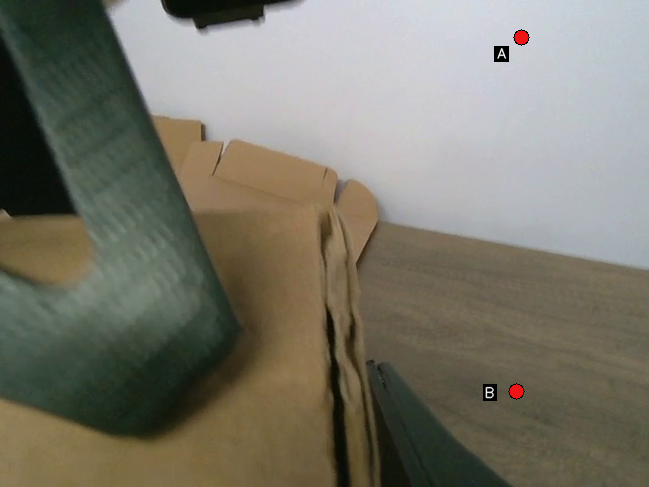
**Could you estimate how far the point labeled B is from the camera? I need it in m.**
0.263 m

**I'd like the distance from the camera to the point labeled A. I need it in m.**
0.391 m

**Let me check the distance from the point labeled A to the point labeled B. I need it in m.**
0.338 m

